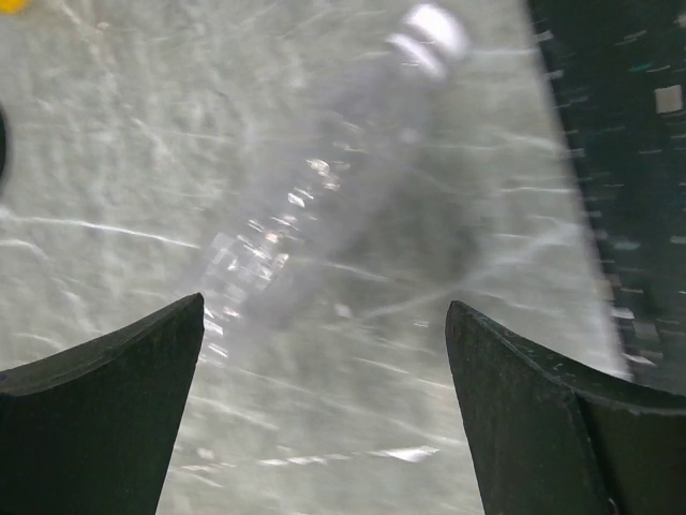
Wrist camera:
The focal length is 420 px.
am i right that point 296,314 is further from camera than point 154,315
Return a boolean.
True
What is the Euclidean distance between point 154,315 and point 607,327 (meters)? Just the number.
0.199
which one is more distant point 19,261 or point 289,251
point 19,261
What's the distance between point 494,147 and point 289,251 (meters)? Just the number.
0.132
How far is it from point 296,314 over to point 675,265 (meters)? Just the number.
0.196
At what distance from the camera does point 494,147 appear (meters)? Just the number.
0.219
What's the depth to point 675,265 (meters)? Just the number.
0.190
